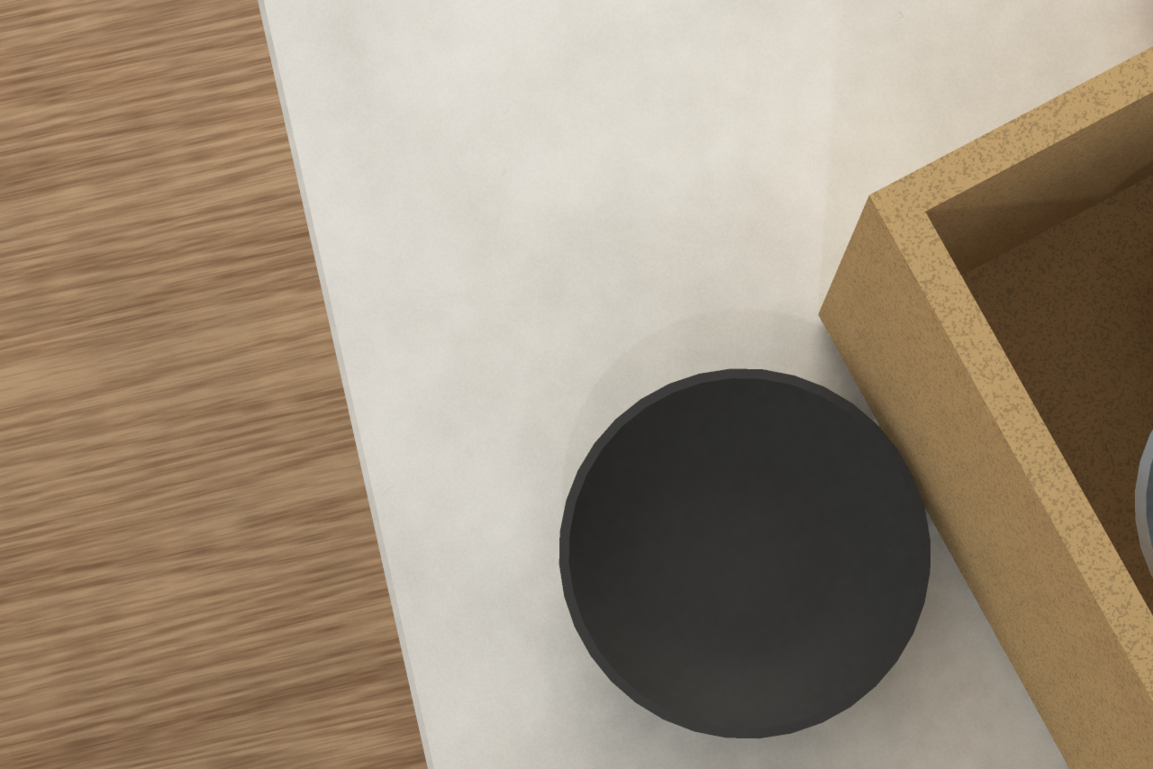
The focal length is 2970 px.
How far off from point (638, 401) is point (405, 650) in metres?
0.106

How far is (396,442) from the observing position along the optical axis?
3.046 ft

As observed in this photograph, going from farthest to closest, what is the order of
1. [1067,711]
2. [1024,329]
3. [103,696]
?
[103,696]
[1024,329]
[1067,711]

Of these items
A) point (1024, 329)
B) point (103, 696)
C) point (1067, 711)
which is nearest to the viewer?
point (1067, 711)

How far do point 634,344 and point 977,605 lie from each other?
0.440 ft

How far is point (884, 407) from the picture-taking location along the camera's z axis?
0.903 m

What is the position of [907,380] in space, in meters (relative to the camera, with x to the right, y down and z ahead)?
(0.094, -0.001, 0.844)

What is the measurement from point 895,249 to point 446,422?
8.21 inches

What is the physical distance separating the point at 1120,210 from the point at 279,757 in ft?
2.474

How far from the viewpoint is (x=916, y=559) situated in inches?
35.35

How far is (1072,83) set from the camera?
0.946 m

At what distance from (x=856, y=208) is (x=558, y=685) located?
0.178 m

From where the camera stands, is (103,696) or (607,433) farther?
(103,696)

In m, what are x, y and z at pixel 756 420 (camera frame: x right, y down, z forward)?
(0.056, 0.011, 0.918)

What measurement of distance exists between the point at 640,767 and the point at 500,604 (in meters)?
0.066

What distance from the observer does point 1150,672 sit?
74.5 centimetres

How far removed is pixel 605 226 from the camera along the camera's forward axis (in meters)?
0.939

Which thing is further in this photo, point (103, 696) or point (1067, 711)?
point (103, 696)

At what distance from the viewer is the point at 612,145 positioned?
3.095 ft

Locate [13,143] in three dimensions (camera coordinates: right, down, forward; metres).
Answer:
(-0.307, -0.131, 1.619)

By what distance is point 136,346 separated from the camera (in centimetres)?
160.1

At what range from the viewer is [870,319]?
2.791 ft
